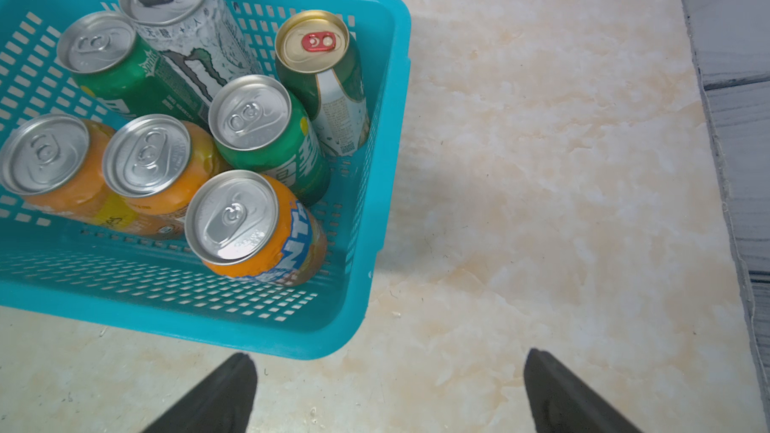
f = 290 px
### How much lateral travel brings the tool tip in line with the Fanta can at (x=254, y=228)?
1: right by 8.1 centimeters
2: left by 8.1 centimeters
2

### Quick one: depth of the Fanta can at (x=254, y=228)?
1: 30.4 centimeters
2: 8.9 centimeters
3: 16.5 centimeters
4: 4.9 centimeters
3

